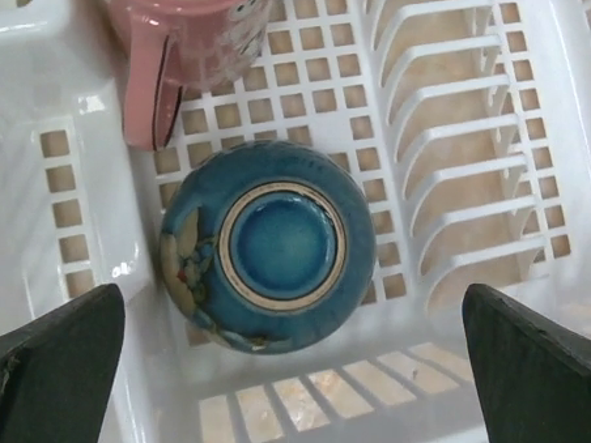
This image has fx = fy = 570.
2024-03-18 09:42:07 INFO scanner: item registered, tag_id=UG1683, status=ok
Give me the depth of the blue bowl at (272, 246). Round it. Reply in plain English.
I'd estimate 27 centimeters.
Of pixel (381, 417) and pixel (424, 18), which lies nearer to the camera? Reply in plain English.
pixel (381, 417)
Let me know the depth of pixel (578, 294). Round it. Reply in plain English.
Maybe 37 centimeters.
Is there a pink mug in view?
Yes, a pink mug is partly in view.
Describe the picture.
A blue ceramic bowl lies upside down in a white plastic dish rack next to a pink mug, with dark gripper fingers at the lower corners.
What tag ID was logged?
UG1683
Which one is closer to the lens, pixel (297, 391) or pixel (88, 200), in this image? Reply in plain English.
Should be pixel (88, 200).
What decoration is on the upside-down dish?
a raised floral or leaf design
